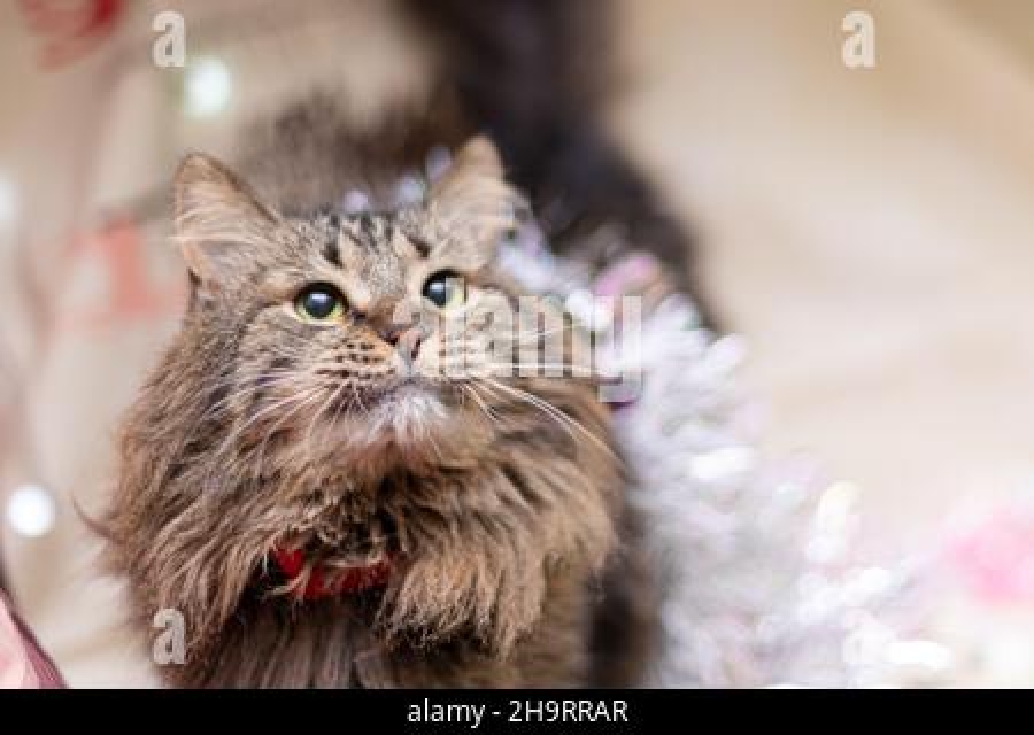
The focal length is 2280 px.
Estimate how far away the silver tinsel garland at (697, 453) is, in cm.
71.9
